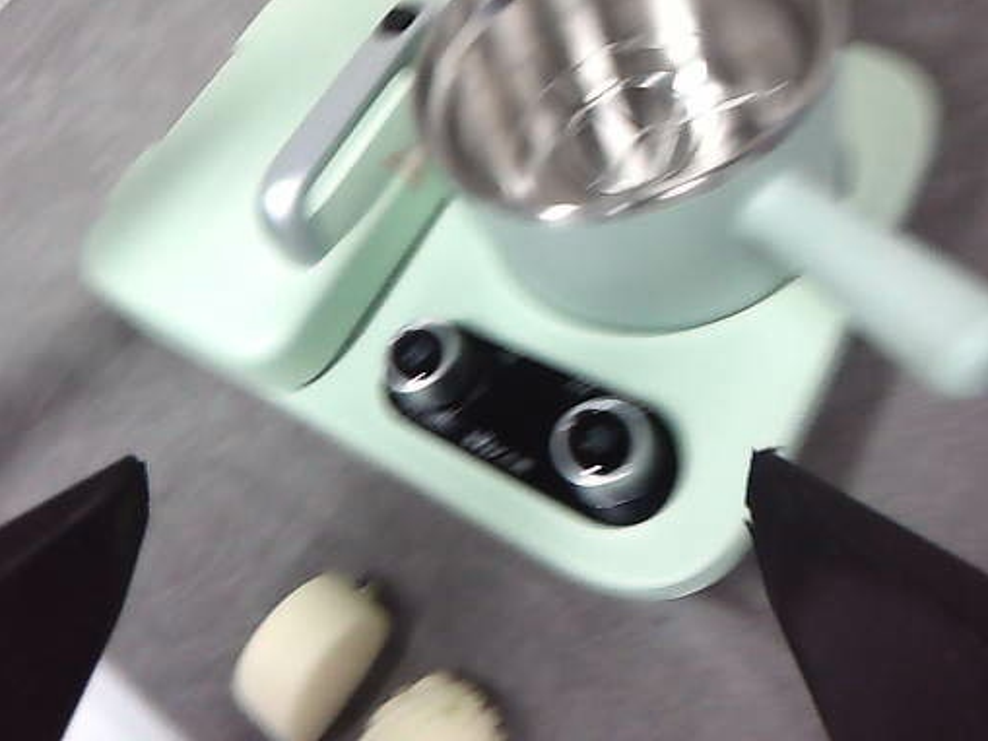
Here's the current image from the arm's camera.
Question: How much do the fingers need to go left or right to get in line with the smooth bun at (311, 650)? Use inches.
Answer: Left: 2.1 inches

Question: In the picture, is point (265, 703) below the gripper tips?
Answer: Yes

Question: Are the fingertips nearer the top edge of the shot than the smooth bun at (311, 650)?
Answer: Yes

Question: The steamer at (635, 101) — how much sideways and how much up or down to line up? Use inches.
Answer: Right: 2.9 inches and up: 0.4 inches

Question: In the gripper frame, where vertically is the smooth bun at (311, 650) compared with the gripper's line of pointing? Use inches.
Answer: Down: 7.5 inches

